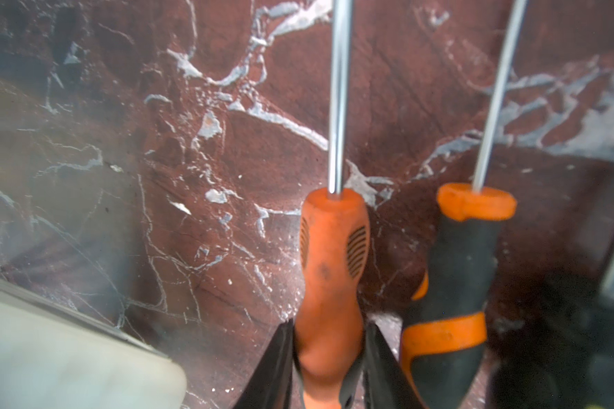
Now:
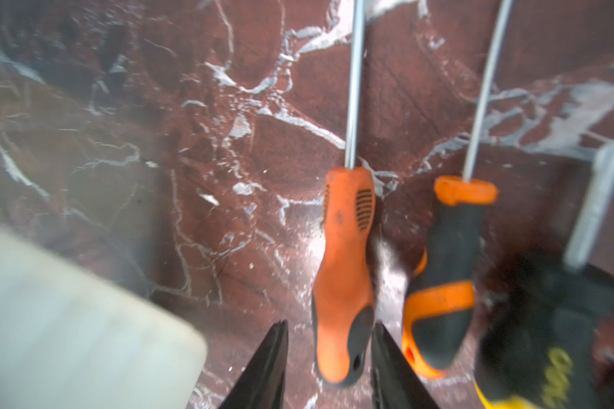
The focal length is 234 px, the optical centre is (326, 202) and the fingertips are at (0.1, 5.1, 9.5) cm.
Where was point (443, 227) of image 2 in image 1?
[449, 247]
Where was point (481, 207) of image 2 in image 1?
[495, 224]
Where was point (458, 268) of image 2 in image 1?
[467, 298]
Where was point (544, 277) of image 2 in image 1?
[576, 313]
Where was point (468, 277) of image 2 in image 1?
[478, 309]
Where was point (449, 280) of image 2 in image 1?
[455, 312]
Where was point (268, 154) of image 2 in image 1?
[242, 157]
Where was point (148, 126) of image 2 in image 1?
[109, 126]
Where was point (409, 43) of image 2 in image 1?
[405, 18]
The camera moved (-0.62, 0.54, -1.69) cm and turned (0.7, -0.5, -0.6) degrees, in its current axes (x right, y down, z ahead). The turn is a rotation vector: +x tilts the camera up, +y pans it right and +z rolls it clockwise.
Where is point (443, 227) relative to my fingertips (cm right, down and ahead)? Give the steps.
In image 1: (449, 247)
Lens distortion: small
Corrected for the turn = (449, 247) rotated by (-0.7, 0.5, 0.6) degrees = (451, 251)
Parallax in y = 251 - 227 = 24 px
Pixels from centre = 251 - 202 = 49 px
Depth = (focal length * move down - pixels from centre * move ahead) / parallax = (234 * 0.54 - 49 * (-1.69)) / 24 = (126.36 - (-82.81)) / 24 = 209.17 / 24 = 8.7 cm
Right of the camera = (x - centre x) * depth / focal length = (443 - 326) * 8.7 / 234 = 4.3 cm
Down from the camera = (y - centre y) * depth / focal length = (227 - 202) * 8.7 / 234 = 0.9 cm
Offset = (right, down, depth) - fingertips = (4.3, 0.9, 8.7) - (0.1, 5.1, 9.5) = (4.2, -4.2, -0.8) cm
Between the fingers? no
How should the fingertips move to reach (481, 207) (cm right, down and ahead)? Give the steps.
In image 1: (495, 224)
Lens distortion: small
Corrected for the turn = (495, 224) rotated by (-0.7, 0.5, 0.6) degrees = (498, 229)
Parallax in y = 229 - 207 = 22 px
Pixels from centre = 229 - 202 = 27 px
Depth = (focal length * move down - pixels from centre * move ahead) / parallax = (234 * 0.54 - 27 * (-1.69)) / 22 = (126.36 - (-45.63)) / 22 = 171.99 / 22 = 7.8 cm
Right of the camera = (x - centre x) * depth / focal length = (481 - 326) * 7.8 / 234 = 5.2 cm
Down from the camera = (y - centre y) * depth / focal length = (207 - 202) * 7.8 / 234 = 0.2 cm
Offset = (right, down, depth) - fingertips = (5.2, 0.2, 7.8) - (0.1, 5.1, 9.5) = (5.1, -4.9, -1.7) cm
Between the fingers? no
